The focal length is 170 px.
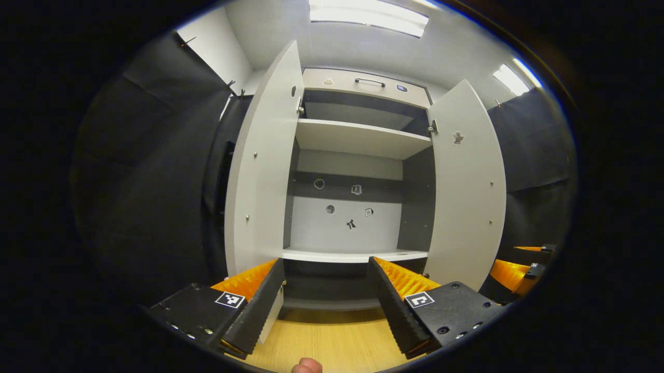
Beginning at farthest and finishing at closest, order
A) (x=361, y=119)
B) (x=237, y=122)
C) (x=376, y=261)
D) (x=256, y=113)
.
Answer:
(x=237, y=122), (x=361, y=119), (x=256, y=113), (x=376, y=261)

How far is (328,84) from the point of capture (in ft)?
1.402

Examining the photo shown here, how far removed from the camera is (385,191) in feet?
2.267

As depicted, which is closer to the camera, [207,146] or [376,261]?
[376,261]

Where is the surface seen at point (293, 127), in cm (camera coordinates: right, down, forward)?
(-9.5, -17.6, 38.3)

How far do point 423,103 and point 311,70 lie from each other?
0.416 meters

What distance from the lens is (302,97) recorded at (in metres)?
0.436

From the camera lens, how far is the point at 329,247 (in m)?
0.661

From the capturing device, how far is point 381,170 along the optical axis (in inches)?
27.40

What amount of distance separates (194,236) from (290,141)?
69.1cm

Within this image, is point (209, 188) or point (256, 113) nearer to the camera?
point (256, 113)

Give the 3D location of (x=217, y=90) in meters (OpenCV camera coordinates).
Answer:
(-0.622, -0.608, 0.586)

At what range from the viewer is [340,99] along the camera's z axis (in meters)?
0.483

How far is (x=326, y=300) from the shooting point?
43.5cm

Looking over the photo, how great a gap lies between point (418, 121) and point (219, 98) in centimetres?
99.9

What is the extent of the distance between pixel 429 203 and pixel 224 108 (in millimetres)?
1171

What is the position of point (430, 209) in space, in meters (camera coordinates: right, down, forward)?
(0.316, 0.073, 0.455)

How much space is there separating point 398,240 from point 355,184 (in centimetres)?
35.2

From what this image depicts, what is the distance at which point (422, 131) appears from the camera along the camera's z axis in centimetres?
49.7

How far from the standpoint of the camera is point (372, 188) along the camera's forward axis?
27.12 inches

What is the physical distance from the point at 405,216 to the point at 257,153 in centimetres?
62.8

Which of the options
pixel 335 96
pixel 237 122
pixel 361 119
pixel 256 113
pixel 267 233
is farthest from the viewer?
pixel 237 122

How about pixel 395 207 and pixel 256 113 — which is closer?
pixel 256 113
